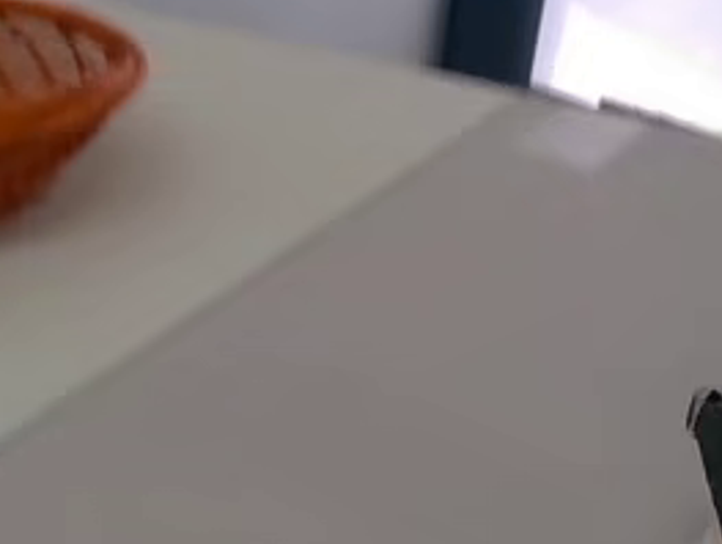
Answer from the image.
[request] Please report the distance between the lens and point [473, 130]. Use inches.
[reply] The depth is 27.6 inches.
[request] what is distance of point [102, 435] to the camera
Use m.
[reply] Close to 0.363 meters.
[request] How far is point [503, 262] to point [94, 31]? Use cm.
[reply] About 26.0 centimeters apart.
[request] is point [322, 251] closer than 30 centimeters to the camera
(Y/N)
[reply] N
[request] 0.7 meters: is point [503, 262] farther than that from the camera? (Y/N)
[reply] N
